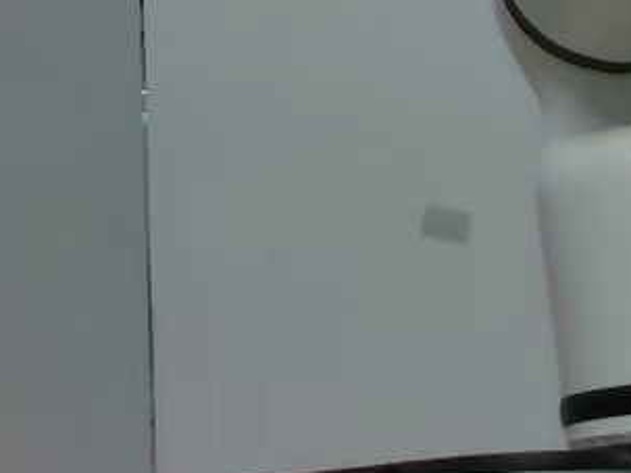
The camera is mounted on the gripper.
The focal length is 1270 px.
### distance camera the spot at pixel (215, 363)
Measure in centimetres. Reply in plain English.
The z-distance from the camera to the spot at pixel (215, 363) is 87 cm.

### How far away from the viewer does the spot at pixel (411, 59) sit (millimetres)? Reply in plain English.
The camera sees the spot at pixel (411, 59) at a depth of 850 mm.

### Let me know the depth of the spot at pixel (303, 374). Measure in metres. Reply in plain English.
From where the picture was taken, the spot at pixel (303, 374) is about 0.87 m away.

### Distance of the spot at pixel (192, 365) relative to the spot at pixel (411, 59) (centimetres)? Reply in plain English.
Straight-line distance, the spot at pixel (411, 59) to the spot at pixel (192, 365): 26 cm.

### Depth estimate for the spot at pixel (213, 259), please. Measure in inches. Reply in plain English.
The spot at pixel (213, 259) lies at roughly 34 in from the camera.

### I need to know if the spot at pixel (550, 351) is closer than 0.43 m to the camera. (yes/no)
No.

